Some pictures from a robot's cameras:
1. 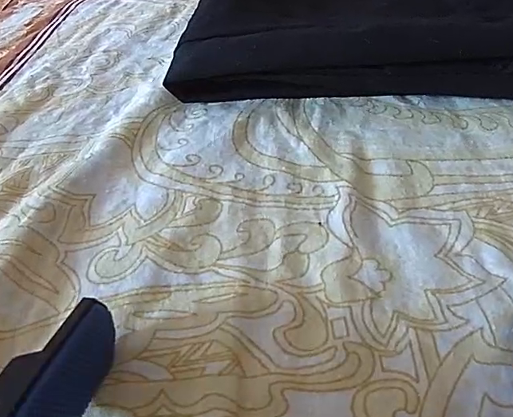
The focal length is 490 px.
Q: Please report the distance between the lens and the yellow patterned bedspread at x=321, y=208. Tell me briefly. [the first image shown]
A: It's 154 millimetres away.
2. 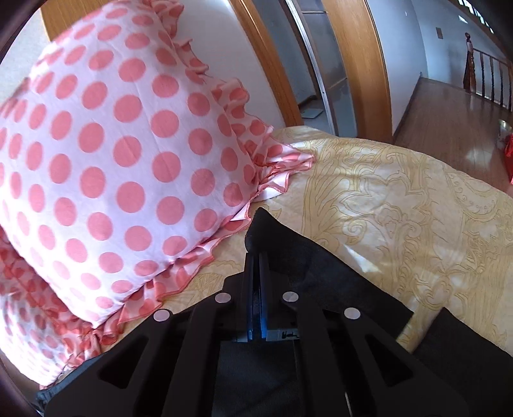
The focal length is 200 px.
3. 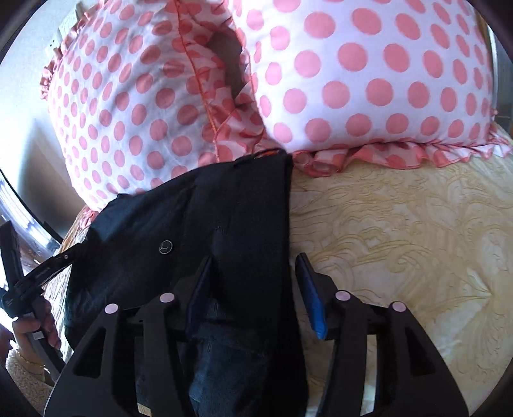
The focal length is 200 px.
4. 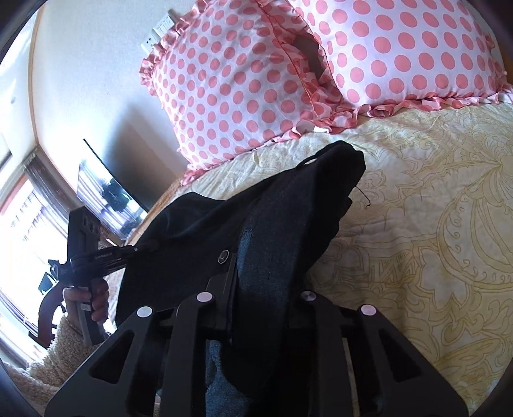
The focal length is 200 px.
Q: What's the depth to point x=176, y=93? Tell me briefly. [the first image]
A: 206 millimetres.
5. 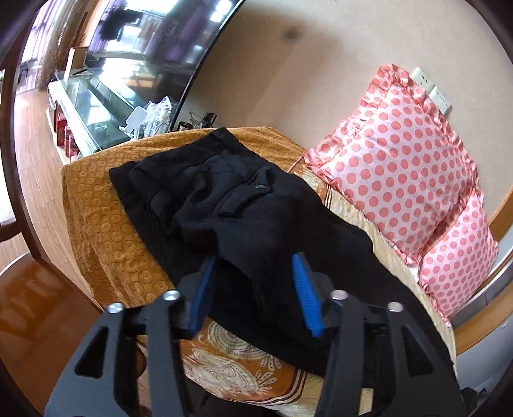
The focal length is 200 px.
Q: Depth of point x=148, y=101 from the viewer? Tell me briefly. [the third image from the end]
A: Somewhere near 204 millimetres.
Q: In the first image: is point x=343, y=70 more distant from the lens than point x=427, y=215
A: Yep
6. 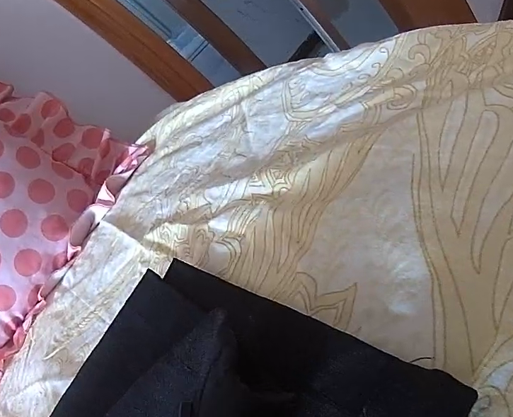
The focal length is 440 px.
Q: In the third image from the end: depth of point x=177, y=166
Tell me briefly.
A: Approximately 831 millimetres.
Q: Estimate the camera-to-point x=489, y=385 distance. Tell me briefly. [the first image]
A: 98 millimetres.
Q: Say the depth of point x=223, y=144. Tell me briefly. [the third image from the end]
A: Close to 457 millimetres.
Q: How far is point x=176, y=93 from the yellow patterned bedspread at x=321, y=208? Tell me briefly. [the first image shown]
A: 91 millimetres
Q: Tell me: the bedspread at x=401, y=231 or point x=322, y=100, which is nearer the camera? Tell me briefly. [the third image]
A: The bedspread at x=401, y=231 is closer to the camera.
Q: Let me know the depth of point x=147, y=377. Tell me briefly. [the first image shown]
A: Estimated at 112 millimetres.
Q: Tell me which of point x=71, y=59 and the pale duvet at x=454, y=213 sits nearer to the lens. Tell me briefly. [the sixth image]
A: It looks like the pale duvet at x=454, y=213 is nearer.
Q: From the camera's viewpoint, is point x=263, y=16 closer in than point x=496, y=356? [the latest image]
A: Nope
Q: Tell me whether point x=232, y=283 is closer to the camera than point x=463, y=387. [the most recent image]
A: Nope
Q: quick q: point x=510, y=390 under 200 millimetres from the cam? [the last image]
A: Yep
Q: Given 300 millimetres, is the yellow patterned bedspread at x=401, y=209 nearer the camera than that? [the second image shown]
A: Yep
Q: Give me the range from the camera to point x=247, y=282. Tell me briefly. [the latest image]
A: It's roughly 187 millimetres from the lens.
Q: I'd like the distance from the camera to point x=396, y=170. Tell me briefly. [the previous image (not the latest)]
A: I'd estimate 422 millimetres.
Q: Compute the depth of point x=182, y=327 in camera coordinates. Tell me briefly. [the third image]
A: Approximately 61 millimetres.
